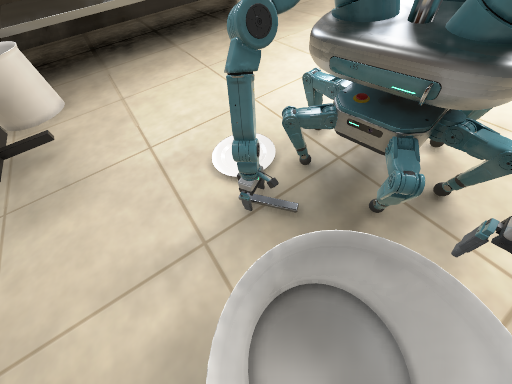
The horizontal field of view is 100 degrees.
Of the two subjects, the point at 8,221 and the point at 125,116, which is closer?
the point at 8,221

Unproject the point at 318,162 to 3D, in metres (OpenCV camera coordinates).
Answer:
(0.255, -0.120, 0.871)

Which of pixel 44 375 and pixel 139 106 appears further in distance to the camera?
pixel 139 106

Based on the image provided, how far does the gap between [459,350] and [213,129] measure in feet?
3.531

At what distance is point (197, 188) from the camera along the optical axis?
2.800ft

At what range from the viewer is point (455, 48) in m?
0.391

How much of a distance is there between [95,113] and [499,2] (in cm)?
168.7

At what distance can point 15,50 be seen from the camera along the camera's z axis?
1147 millimetres

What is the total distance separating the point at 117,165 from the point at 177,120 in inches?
15.13

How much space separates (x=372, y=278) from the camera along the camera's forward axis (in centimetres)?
44.3

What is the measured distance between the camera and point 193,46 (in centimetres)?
183.1

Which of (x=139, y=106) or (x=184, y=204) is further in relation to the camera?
(x=139, y=106)

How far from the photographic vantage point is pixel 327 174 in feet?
2.718

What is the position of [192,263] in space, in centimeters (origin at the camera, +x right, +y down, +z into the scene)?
(-19.9, 22.4, 66.8)

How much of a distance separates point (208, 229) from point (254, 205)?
182 millimetres

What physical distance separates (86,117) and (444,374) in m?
1.795

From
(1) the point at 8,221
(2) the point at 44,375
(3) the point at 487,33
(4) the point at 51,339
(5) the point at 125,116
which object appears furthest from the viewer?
(5) the point at 125,116

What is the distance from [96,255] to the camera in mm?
719

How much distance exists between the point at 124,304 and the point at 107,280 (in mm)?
107

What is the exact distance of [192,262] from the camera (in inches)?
26.38

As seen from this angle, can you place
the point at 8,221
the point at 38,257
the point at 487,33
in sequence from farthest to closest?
the point at 8,221 → the point at 38,257 → the point at 487,33

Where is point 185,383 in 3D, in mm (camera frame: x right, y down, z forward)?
(-164, 444, 496)

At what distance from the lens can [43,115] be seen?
1.288m
